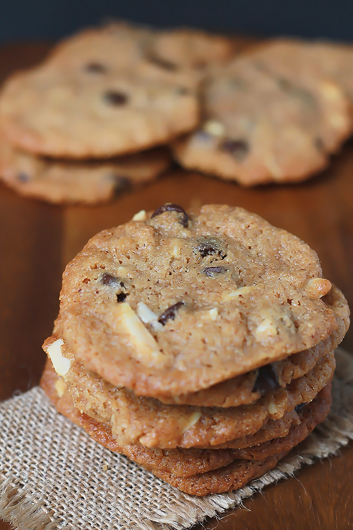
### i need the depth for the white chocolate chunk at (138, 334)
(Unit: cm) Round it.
23 cm

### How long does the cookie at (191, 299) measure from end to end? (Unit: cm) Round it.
7 cm

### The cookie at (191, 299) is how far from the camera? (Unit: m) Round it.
0.25 m

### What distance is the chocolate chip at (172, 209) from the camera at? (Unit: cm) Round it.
28 cm

